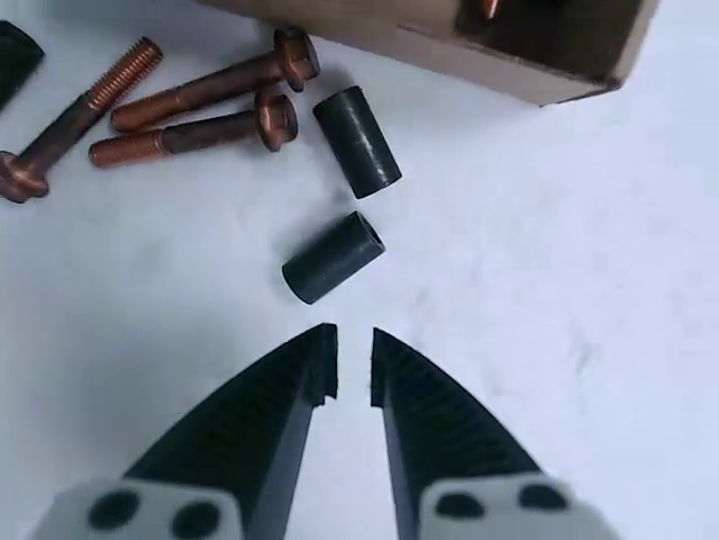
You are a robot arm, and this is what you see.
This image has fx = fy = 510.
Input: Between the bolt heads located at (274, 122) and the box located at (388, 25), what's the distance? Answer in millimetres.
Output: 53
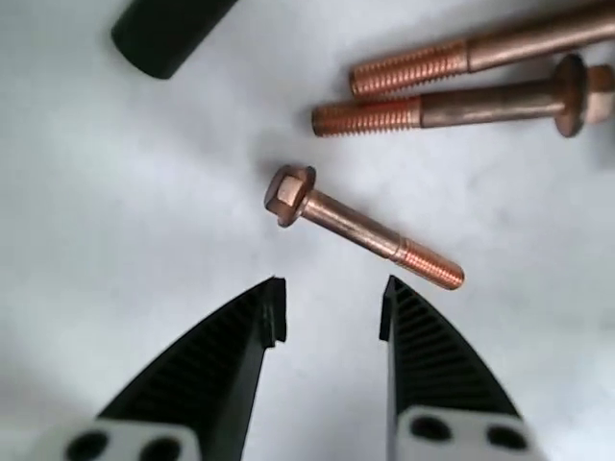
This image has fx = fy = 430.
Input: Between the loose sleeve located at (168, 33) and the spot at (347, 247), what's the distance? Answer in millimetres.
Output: 90
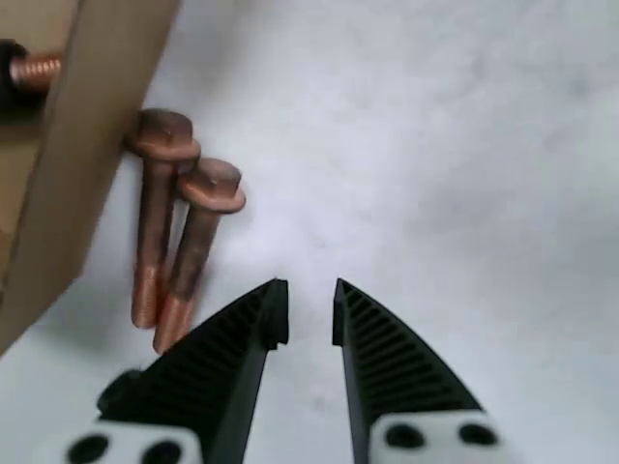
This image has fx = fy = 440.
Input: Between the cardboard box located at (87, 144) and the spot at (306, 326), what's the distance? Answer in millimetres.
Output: 94
